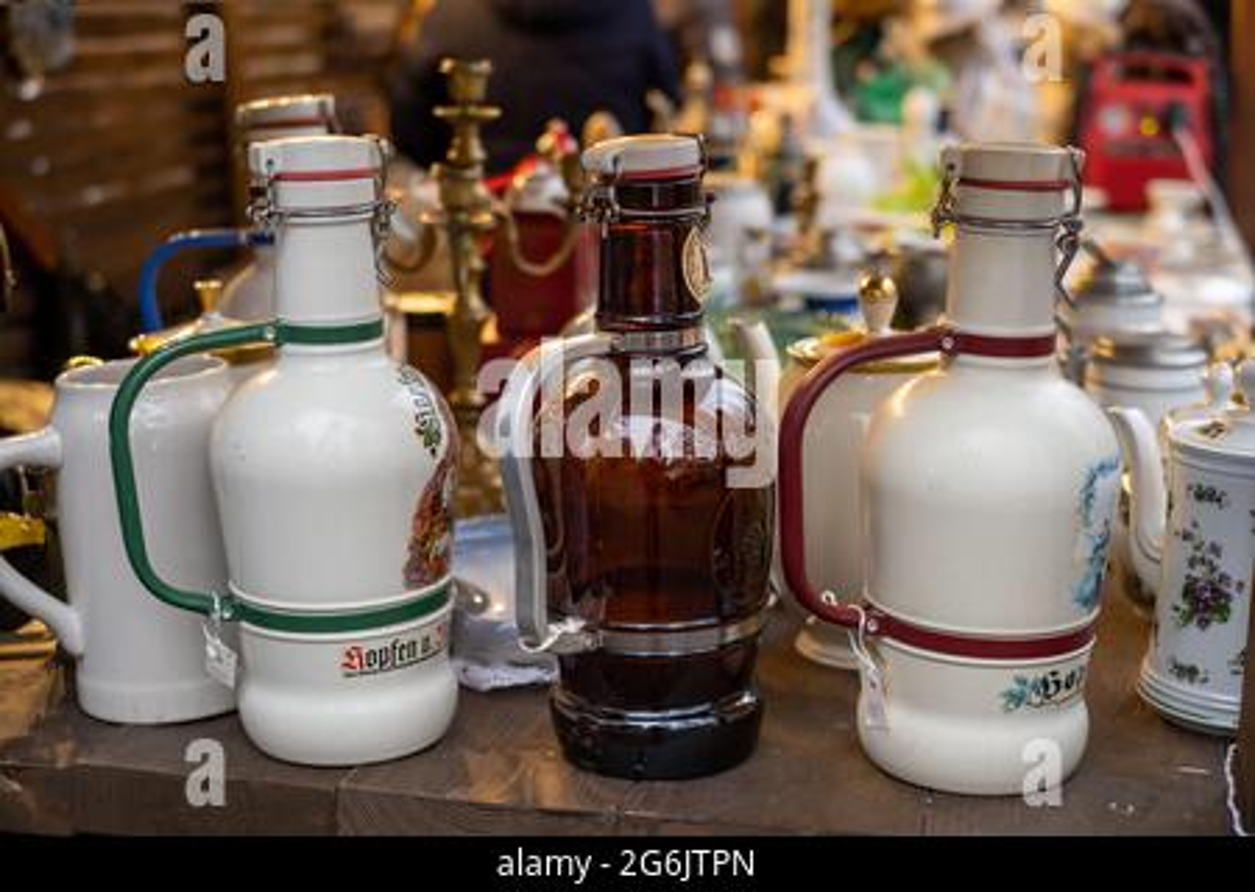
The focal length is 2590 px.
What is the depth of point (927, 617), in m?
1.343
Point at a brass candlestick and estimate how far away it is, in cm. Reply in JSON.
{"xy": [467, 271], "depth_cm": 171.6}
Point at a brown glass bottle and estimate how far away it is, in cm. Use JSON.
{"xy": [656, 511], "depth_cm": 135.1}
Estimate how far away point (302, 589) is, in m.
1.362
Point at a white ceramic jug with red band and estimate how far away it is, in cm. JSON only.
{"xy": [974, 503], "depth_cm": 131.1}
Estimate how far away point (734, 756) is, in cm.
138.6
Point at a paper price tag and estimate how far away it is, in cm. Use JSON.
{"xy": [868, 678], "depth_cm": 137.4}
